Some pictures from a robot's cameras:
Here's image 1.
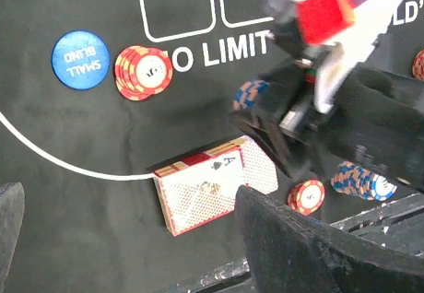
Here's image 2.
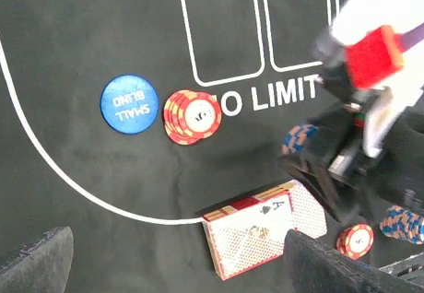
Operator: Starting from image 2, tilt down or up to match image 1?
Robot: Down.
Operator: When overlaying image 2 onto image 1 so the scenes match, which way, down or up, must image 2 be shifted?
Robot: Up.
